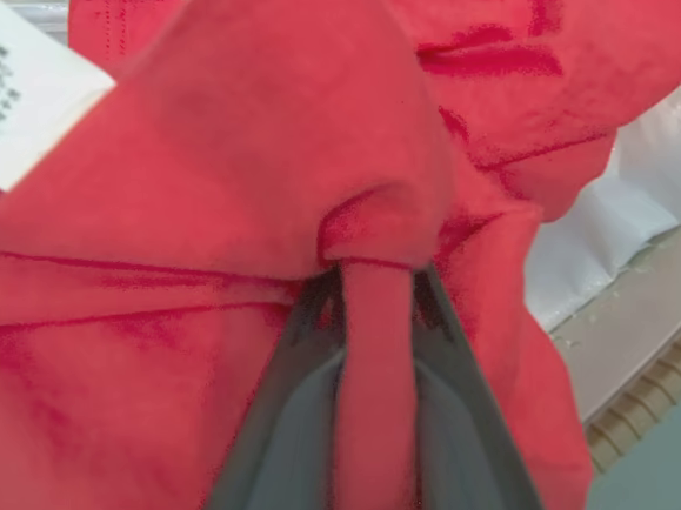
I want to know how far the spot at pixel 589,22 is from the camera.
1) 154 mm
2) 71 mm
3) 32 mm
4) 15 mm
1) 154 mm
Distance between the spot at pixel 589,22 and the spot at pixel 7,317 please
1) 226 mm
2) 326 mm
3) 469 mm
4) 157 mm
4) 157 mm
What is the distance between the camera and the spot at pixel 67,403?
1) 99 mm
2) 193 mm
1) 99 mm
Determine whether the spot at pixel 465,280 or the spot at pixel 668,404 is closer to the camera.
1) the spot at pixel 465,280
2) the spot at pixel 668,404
1) the spot at pixel 465,280
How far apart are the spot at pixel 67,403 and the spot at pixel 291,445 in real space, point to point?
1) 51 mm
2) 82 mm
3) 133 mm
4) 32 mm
1) 51 mm
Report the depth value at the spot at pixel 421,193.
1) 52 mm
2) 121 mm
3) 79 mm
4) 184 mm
3) 79 mm
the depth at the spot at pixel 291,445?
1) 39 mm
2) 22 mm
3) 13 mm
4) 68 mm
4) 68 mm
